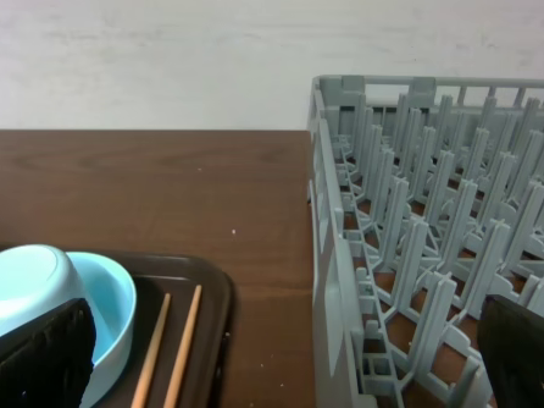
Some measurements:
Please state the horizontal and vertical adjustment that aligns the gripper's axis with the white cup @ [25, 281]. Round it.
14 centimeters left, 6 centimeters down.
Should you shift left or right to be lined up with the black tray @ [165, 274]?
Left.
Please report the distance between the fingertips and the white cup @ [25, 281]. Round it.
Roughly 18 centimeters.
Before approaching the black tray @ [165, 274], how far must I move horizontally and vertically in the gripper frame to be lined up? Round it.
10 centimeters left, 14 centimeters down.
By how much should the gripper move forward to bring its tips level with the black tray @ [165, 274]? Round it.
Roughly 21 centimeters.
